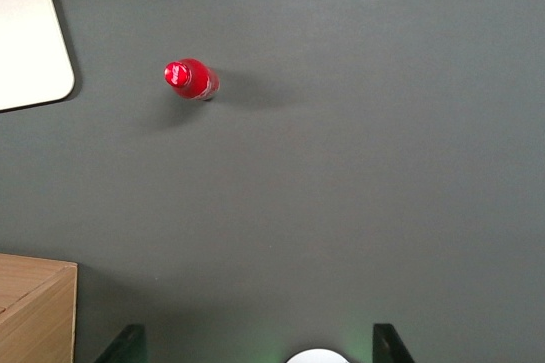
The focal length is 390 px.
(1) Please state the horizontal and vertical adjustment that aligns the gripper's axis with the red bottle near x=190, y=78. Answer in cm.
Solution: left 9.8 cm and up 15.6 cm
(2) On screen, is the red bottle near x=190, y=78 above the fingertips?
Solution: yes
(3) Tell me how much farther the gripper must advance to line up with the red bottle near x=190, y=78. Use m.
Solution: about 0.326 m
